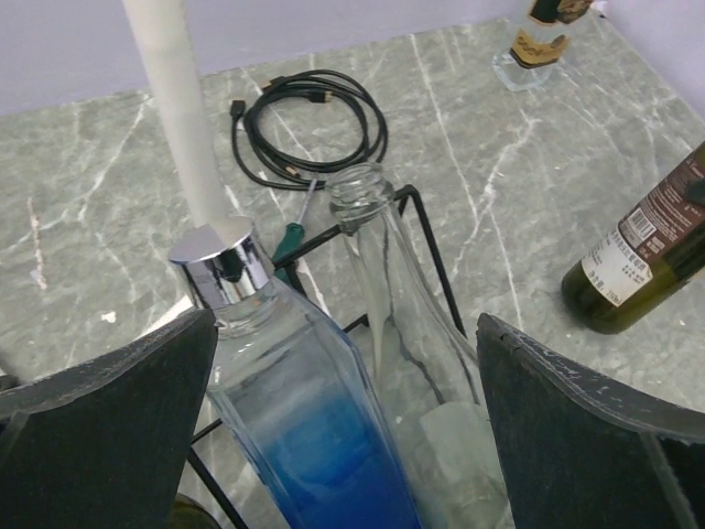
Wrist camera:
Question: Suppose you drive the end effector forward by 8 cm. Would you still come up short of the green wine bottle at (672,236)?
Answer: yes

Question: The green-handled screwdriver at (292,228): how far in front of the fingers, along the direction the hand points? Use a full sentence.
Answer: Projected onto the approach axis, the distance from the fingertips to the green-handled screwdriver at (292,228) comes to 24.3 cm.

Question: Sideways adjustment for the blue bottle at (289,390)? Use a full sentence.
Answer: The left-right offset of the blue bottle at (289,390) with respect to the end effector is 2.4 cm to the left.

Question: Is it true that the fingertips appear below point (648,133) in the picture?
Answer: Yes.

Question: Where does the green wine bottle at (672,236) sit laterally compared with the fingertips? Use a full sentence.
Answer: Lining my fingers up with the green wine bottle at (672,236) takes a sideways move of 24.5 cm to the right.

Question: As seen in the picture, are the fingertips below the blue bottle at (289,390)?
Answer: No.

